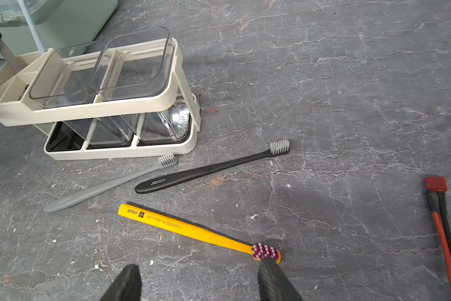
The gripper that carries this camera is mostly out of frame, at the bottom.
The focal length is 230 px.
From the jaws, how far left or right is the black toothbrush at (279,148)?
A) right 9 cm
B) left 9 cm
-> A) right 9 cm
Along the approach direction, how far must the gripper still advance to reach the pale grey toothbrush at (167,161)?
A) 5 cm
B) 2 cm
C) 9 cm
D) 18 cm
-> D) 18 cm
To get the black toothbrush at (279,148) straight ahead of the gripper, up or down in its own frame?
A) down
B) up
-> A) down
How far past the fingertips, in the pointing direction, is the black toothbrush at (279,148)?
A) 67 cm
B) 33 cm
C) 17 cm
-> C) 17 cm
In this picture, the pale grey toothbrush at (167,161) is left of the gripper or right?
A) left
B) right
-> A) left
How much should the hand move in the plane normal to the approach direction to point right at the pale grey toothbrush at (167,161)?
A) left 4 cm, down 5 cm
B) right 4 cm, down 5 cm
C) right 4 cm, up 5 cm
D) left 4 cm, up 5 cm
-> A) left 4 cm, down 5 cm
